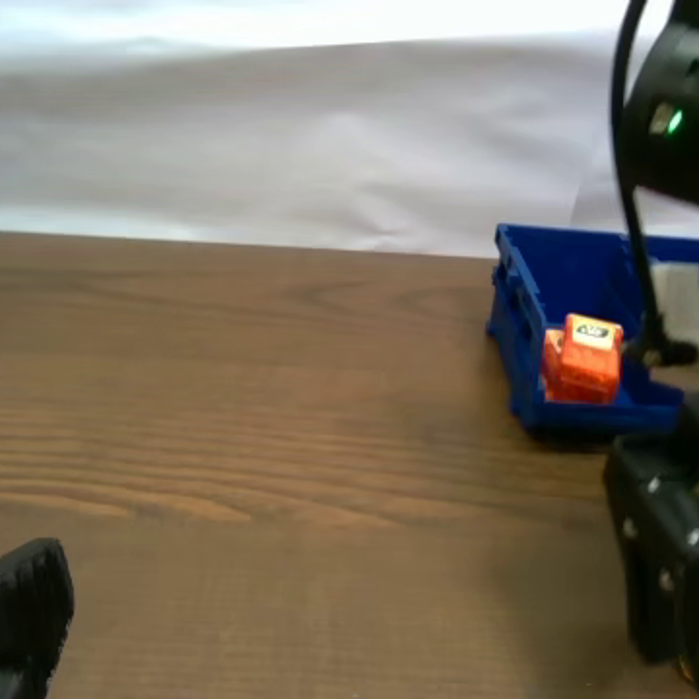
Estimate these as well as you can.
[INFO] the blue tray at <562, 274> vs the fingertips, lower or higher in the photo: higher
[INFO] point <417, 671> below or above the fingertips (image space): below
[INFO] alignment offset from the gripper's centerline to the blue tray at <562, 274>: 13.1 cm to the right, 9.3 cm down
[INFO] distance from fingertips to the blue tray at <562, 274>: 43.7 cm
